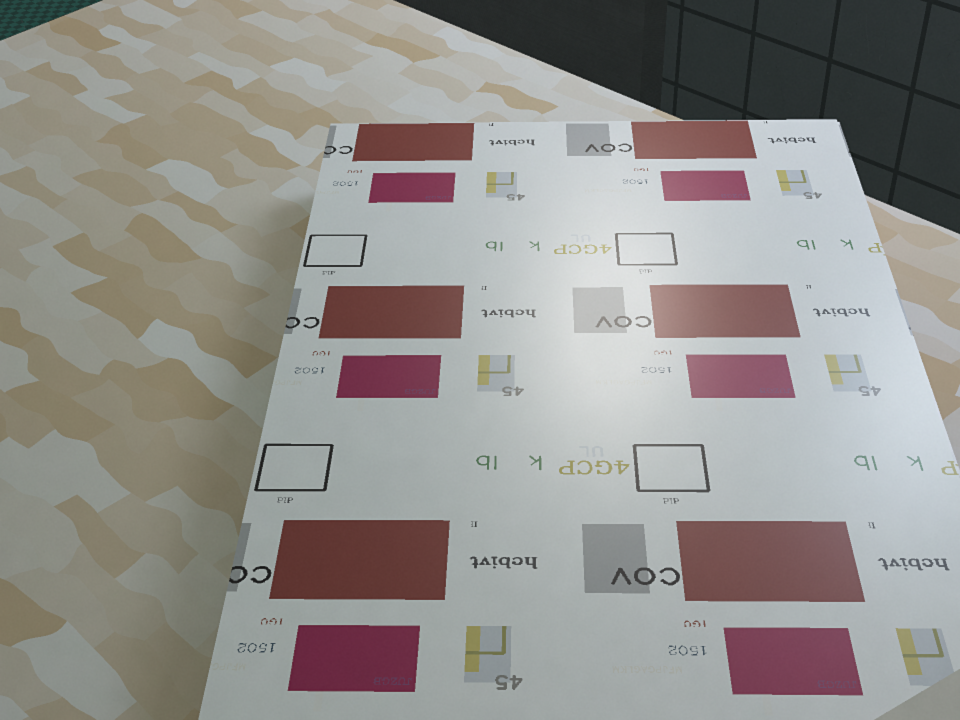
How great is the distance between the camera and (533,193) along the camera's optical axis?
15.37 inches

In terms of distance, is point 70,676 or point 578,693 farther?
point 70,676

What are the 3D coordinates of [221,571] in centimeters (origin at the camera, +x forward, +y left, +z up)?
(31.1, 5.9, -4.9)

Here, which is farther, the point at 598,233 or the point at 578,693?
the point at 598,233

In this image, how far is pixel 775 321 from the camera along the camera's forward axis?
13.48 inches

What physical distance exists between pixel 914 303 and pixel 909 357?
2.21 inches

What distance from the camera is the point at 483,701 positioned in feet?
0.841

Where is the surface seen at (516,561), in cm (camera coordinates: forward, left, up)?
(28.3, -0.8, -4.2)

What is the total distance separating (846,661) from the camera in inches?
10.28

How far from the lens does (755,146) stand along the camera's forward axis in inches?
16.03

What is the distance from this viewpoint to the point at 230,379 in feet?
1.192

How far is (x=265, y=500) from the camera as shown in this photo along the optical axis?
0.298m

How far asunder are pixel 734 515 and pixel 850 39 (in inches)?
22.10

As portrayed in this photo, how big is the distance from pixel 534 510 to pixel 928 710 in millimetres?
162

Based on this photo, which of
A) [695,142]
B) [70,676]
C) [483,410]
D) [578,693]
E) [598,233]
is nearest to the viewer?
[578,693]

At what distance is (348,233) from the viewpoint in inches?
14.85

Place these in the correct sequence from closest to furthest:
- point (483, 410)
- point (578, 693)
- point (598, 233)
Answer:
point (578, 693)
point (483, 410)
point (598, 233)

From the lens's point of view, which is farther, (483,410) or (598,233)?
(598,233)

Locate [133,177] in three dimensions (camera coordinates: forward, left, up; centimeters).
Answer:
(44.3, 11.3, 6.0)

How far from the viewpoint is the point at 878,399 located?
12.55 inches

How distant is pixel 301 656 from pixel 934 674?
0.122 metres

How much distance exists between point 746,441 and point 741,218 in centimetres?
9.1

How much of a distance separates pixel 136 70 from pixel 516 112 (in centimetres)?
14.4
